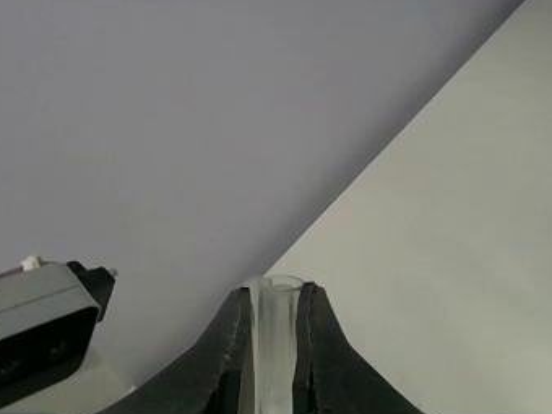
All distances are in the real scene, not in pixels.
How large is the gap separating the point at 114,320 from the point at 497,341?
38.8 cm

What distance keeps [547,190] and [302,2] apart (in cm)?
28.5

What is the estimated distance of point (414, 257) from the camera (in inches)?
22.36

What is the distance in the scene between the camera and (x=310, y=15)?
2.041 ft

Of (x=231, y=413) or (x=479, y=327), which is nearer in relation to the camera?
(x=231, y=413)

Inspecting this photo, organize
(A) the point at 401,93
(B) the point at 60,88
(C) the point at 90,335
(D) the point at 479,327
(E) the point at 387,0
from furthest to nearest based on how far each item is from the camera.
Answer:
1. (A) the point at 401,93
2. (E) the point at 387,0
3. (B) the point at 60,88
4. (D) the point at 479,327
5. (C) the point at 90,335

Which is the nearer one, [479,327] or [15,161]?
[479,327]

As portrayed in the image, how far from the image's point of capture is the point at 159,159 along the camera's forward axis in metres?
0.619

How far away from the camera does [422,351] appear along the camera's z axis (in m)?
0.500

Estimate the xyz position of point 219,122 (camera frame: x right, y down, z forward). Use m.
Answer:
(-0.054, -0.082, 0.629)

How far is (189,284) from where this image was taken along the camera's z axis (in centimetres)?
68.7

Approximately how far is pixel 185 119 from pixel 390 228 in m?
0.220

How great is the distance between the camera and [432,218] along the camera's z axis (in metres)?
0.584

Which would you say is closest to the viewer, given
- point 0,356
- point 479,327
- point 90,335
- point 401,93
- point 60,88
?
point 0,356

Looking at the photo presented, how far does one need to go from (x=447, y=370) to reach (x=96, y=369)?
1.060 feet

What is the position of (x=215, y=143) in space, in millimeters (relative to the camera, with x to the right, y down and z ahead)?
(-59, -62, 636)

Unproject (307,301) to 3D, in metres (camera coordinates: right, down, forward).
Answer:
(0.007, 0.020, 0.134)

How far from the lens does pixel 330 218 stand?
2.211ft

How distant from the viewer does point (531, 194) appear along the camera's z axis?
532mm

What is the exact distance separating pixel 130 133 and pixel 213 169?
91 millimetres

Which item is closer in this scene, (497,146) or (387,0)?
(497,146)

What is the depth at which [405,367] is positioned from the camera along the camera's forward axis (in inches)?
19.76

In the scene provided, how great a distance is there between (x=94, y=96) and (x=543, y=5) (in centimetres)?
47.4
